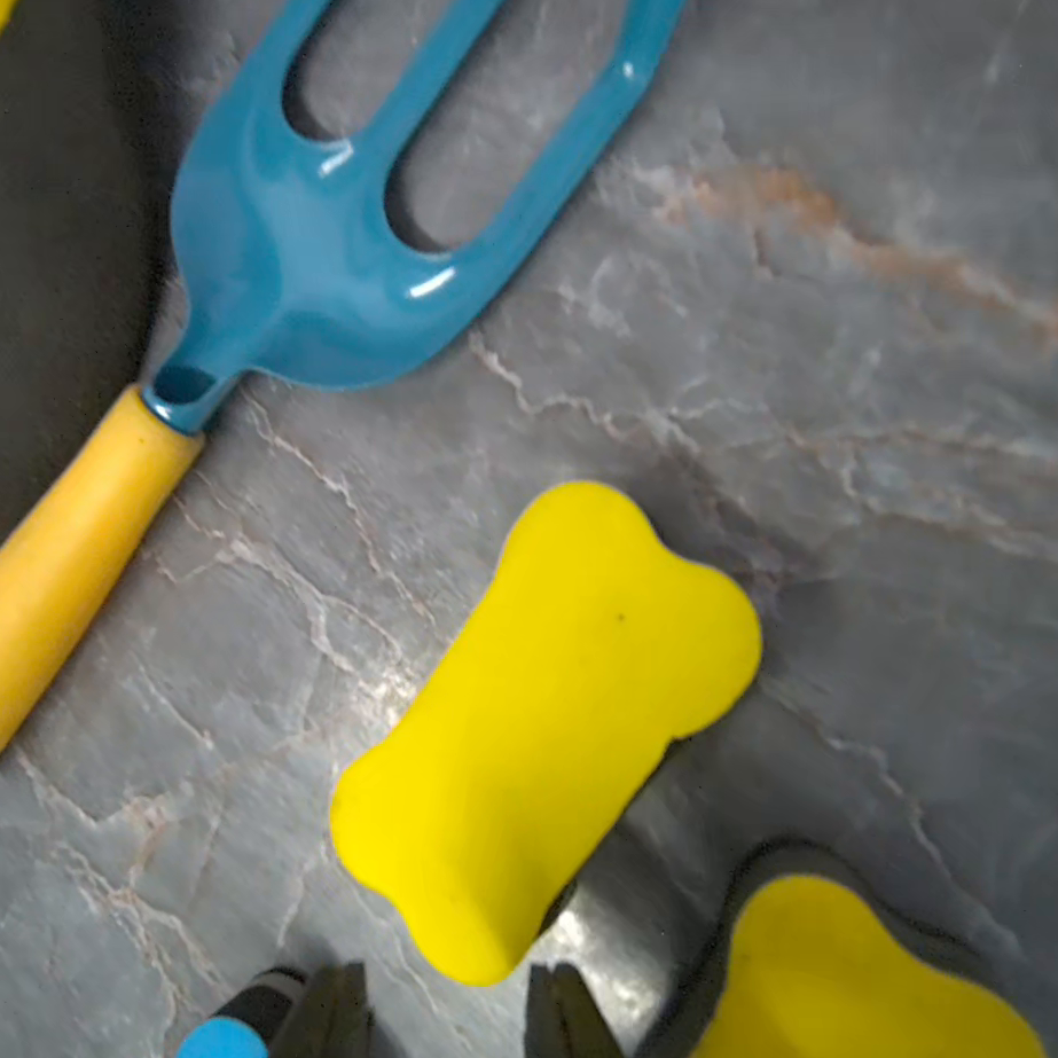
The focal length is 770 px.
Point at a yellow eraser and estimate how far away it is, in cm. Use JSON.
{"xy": [603, 655], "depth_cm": 10.6}
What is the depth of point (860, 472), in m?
0.115
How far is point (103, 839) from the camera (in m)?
0.173
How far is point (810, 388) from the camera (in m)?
0.117
